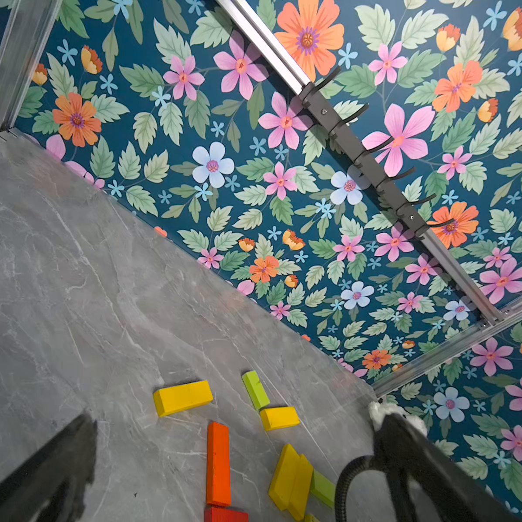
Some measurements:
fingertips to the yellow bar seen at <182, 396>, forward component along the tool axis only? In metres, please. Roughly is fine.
around 0.22 metres
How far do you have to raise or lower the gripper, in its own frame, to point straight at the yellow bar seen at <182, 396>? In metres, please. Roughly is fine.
0.25 metres down
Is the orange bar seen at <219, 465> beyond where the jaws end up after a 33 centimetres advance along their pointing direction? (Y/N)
N
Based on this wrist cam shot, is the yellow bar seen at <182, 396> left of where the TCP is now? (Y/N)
Y
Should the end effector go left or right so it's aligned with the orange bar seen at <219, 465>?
left
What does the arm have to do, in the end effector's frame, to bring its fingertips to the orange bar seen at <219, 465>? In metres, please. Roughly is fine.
0.03 metres left / 0.31 metres down / 0.17 metres forward
